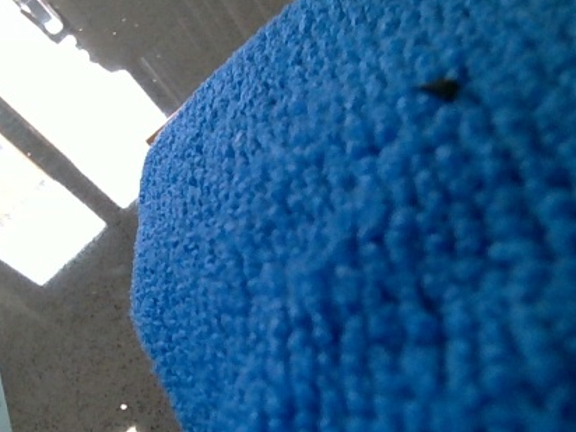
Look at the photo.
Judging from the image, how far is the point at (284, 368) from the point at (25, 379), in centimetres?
51.4
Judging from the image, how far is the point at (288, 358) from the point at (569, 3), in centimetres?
5.1
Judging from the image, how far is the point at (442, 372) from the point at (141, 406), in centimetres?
40.8
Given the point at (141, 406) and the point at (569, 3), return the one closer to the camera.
point at (569, 3)
